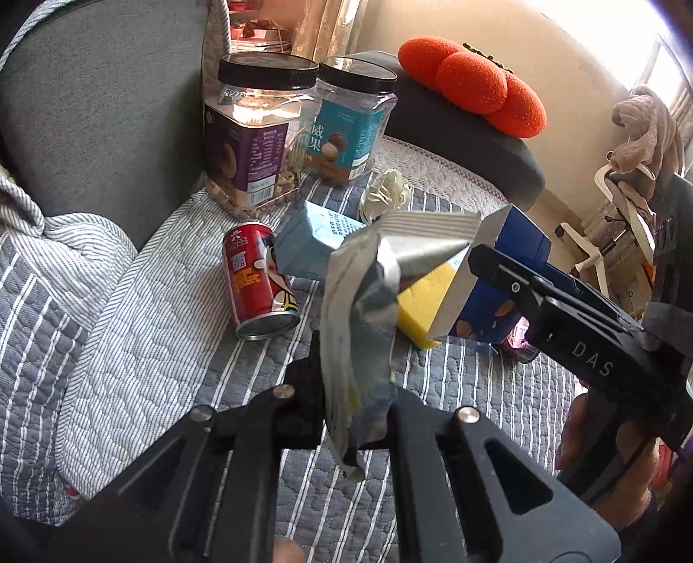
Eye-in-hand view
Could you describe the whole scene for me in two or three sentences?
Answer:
A black gripper holds a crumpled silvery wrapper above a sofa with a grey and white striped quilted cover. On the sofa are two clear jars with black lids, a red can, a pale blue carton and several other packages. A bright orange-red plush cushion rests at the back, and light comes in from a window at the upper right.
Now determine: the striped cover @ 151,338 or the pecan bag @ 359,328, which is farther from the camera?
Answer:
The striped cover
distance from the red can @ 259,282 to the crumpled paper @ 385,195?
Answer:
6.5in
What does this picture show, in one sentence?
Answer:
It shows a black gripper holding a silvery wrapper over a sofa scattered with jars, a can, boxes and other small items.
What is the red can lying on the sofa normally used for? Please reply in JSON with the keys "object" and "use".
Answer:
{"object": "red can", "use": "holding a drink"}
